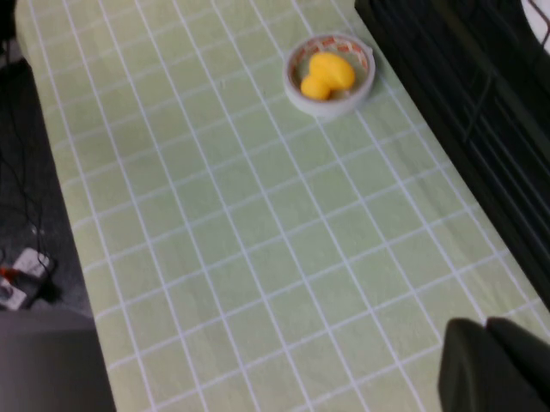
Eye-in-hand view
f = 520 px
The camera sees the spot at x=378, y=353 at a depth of 43.0 centimeters.
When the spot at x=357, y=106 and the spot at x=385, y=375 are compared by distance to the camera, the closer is the spot at x=385, y=375.
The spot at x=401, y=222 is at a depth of 47.1 centimeters.
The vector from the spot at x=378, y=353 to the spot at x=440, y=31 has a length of 30.9 centimeters.
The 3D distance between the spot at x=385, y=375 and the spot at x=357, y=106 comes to 25.8 centimeters.
